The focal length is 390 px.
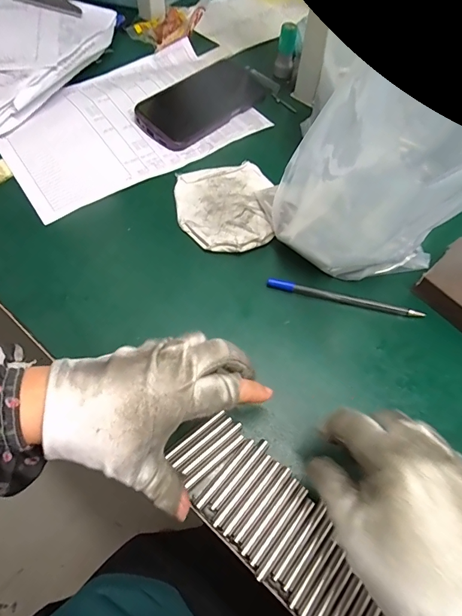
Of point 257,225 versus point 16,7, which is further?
point 16,7

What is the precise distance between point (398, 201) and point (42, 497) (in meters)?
1.012

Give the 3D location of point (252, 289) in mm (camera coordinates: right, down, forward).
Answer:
(20, -17, 357)

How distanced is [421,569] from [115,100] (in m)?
0.537

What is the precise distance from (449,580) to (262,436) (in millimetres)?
151

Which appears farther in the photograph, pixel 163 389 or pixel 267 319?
pixel 267 319

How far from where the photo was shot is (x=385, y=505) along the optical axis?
0.179 meters

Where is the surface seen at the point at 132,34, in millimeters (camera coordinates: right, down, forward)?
(-148, -412, 582)

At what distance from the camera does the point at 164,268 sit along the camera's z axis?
0.371m

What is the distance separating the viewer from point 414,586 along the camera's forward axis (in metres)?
0.158

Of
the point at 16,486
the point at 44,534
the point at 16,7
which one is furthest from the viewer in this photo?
the point at 44,534

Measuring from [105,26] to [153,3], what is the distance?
9.1cm

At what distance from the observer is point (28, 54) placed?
19.61 inches

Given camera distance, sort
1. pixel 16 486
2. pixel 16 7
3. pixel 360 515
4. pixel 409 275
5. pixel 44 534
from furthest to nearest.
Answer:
pixel 44 534
pixel 16 7
pixel 409 275
pixel 16 486
pixel 360 515

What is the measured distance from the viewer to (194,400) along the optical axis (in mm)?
233

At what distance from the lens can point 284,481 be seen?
0.269 meters

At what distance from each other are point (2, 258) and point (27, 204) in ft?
0.238

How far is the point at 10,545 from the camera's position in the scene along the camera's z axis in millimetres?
895

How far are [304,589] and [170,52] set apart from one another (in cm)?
63.0

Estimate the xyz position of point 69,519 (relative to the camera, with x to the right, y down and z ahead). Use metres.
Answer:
(-0.394, 0.516, 0.944)

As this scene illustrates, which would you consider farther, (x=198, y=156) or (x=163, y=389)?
(x=198, y=156)

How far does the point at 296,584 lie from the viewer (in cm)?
23.8

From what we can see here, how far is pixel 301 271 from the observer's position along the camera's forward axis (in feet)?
1.229
